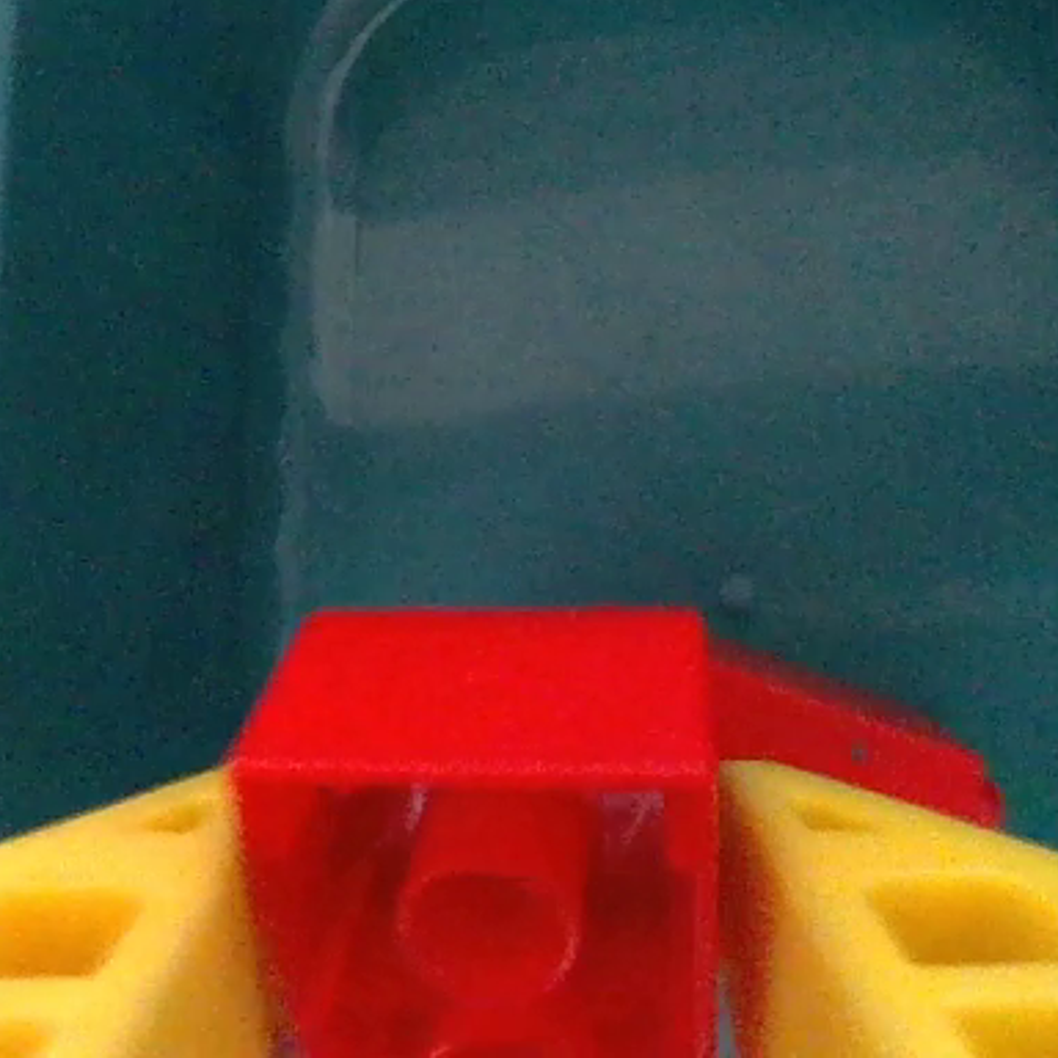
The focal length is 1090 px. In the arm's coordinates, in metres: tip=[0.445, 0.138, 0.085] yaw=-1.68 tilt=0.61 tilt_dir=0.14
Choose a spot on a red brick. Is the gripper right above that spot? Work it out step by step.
Red brick: pixel (475, 811)
Where the gripper would land: (506, 817)
Gap right in the picture ≈ 0.000 m
Gap up in the picture ≈ 0.005 m
Picture right, in the arm's axes = (cos(yaw), sin(yaw)) = (cos(-1.68), sin(-1.68)) = (-0.109, -0.994)
Picture up, in the arm's axes = (-sin(yaw), cos(yaw)) = (0.994, -0.109)
Move = gap right × picture right + gap up × picture up = 0.000 × (-0.109, -0.994) + 0.005 × (0.994, -0.109) = (0.005, -0.001) m
Target = tip + move = (0.445, 0.138) + (0.005, -0.001) = (0.450, 0.137) m
Distance to move = √(0.005² + (-0.001)²) = 0.005 m
Lined up (within 0.02 m)? 0.005 < 0.02, so yes
